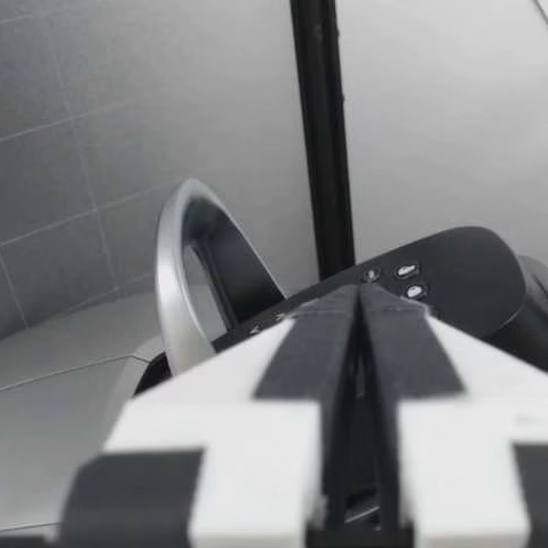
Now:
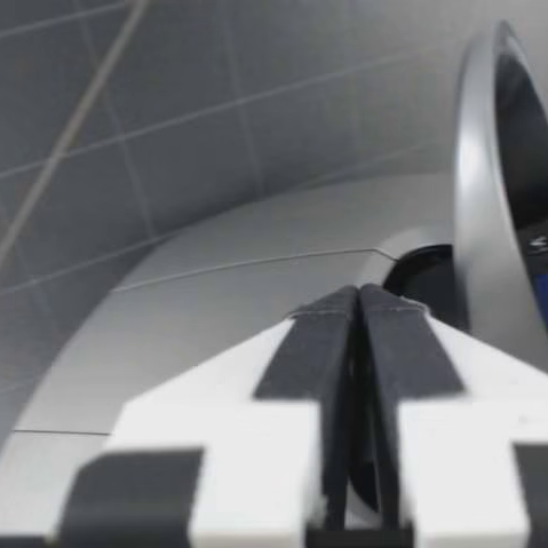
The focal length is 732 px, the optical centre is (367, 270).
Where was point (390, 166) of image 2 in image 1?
[143, 285]
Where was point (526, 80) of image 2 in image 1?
[221, 215]
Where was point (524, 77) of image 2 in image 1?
[218, 213]
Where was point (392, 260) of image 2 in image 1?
[147, 362]
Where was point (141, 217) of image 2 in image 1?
out of view
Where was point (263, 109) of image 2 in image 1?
[19, 250]
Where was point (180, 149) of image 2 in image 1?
out of view
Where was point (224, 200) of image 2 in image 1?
out of view
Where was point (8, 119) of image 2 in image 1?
out of view
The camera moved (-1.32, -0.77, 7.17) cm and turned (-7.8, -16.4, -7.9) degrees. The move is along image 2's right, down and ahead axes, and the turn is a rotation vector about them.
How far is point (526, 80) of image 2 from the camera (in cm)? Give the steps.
In image 1: (221, 215)
Lens distortion: small
Corrected for the turn = (221, 215) rotated by (7.8, 16.4, 7.9) degrees = (447, 109)
Parallax in x = 447 − 526 = -79 px
Pixels from centre = 447 − 367 = 80 px
Depth = (focal length × move right − pixels from centre × move ahead) ÷ parallax = (732 × (-1.32) − 80 × 7.17) ÷ (-79) = (-966.24 − 573.6) ÷ (-79) = -1539.84 ÷ (-79) = 19.5 cm
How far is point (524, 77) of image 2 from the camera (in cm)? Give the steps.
In image 1: (218, 213)
Lens distortion: small
Corrected for the turn = (218, 213) rotated by (7.8, 16.4, 7.9) degrees = (445, 107)
Parallax in x = 445 − 524 = -79 px
Pixels from centre = 445 − 367 = 78 px
Depth = (focal length × move right − pixels from centre × move ahead) ÷ parallax = (732 × (-1.32) − 78 × 7.17) ÷ (-79) = (-966.24 − 559.26) ÷ (-79) = -1525.5 ÷ (-79) = 19.3 cm
